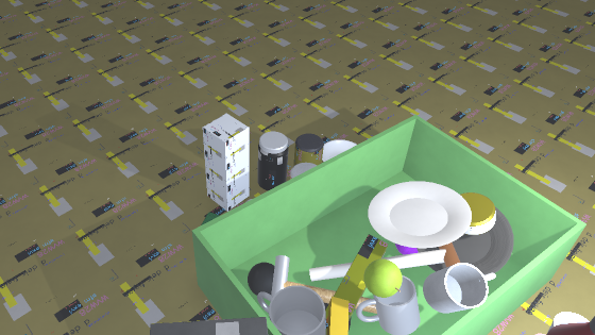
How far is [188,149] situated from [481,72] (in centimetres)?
97.2

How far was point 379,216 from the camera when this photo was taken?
41.57 inches

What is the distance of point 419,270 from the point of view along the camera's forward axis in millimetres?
1110

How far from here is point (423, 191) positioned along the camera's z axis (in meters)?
1.10

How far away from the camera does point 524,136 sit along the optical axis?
1462 millimetres

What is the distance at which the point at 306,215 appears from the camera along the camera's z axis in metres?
1.15

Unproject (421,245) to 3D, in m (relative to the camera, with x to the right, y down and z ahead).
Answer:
(0.223, 0.140, 0.979)

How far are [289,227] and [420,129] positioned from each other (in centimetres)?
38.1

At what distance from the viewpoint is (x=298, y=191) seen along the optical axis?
106.5 cm

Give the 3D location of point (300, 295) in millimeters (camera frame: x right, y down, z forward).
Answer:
(3, 218, 904)

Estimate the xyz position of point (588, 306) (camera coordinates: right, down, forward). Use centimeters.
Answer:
(56.0, 26.8, 108.4)

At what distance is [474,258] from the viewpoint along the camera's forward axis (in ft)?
3.44

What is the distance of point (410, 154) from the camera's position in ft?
4.19

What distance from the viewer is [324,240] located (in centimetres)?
114.7
